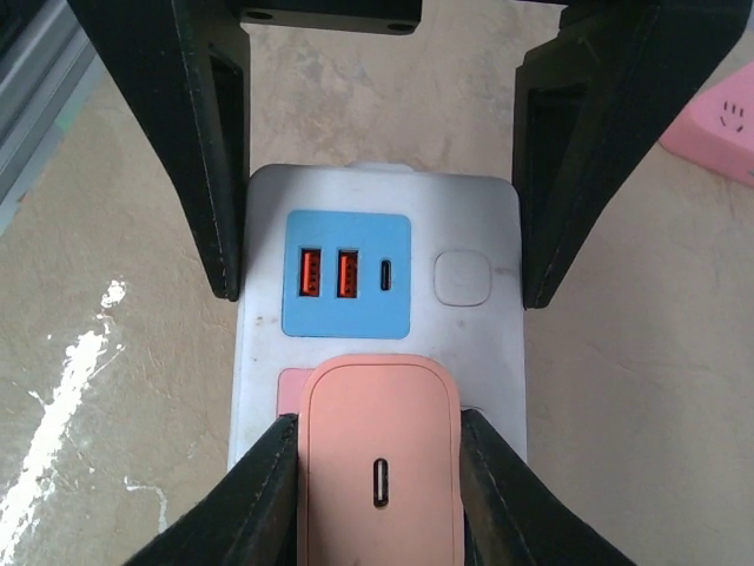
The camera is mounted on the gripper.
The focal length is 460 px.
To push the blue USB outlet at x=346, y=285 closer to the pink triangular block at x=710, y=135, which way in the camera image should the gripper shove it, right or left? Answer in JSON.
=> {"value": "right"}
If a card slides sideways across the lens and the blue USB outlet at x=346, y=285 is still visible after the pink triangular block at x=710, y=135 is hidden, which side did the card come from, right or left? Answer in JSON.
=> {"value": "right"}
